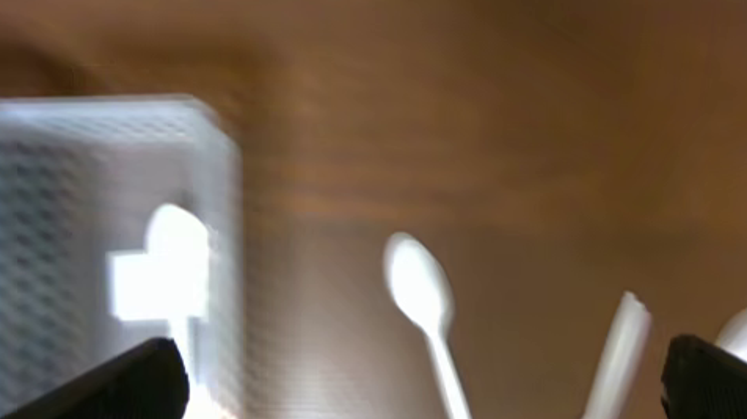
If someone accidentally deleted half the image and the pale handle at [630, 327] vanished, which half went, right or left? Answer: right
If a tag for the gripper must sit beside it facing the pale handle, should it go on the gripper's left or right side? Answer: right
